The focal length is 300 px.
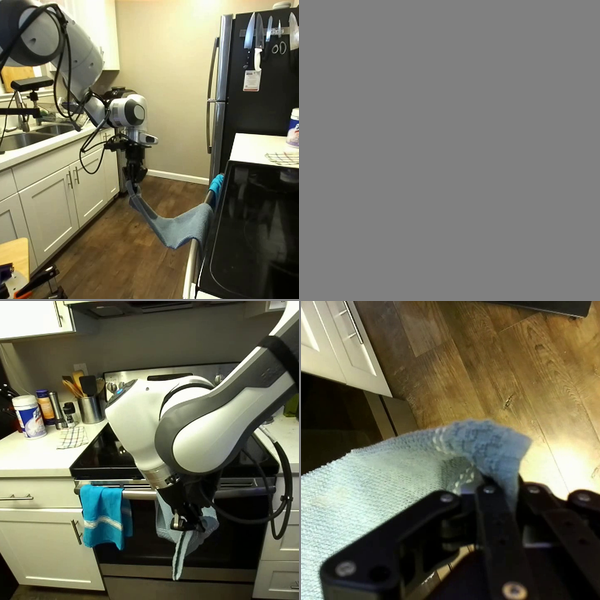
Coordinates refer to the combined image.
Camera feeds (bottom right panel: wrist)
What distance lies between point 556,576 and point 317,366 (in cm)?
69.4

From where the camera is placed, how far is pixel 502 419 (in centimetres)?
109.7

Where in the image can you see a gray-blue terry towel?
(340,508)

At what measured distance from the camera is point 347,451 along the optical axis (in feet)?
2.067

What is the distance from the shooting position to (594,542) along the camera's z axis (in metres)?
0.092

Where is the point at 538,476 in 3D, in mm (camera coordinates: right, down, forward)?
(310, 90, 1087)

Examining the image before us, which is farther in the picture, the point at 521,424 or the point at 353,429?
the point at 521,424

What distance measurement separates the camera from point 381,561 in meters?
0.088

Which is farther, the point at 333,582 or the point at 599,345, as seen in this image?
the point at 599,345

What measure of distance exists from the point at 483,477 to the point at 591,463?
1.013 metres

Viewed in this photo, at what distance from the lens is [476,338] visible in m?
1.097

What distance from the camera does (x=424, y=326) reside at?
1134 millimetres

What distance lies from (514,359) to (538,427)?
10.05 inches

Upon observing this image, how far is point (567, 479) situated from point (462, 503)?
1.024 meters

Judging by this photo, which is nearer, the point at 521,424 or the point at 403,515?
the point at 403,515

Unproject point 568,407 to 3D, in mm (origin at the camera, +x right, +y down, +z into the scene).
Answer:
(400, -146, 1050)

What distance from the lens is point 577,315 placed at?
0.983 m

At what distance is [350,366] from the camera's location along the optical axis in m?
0.825
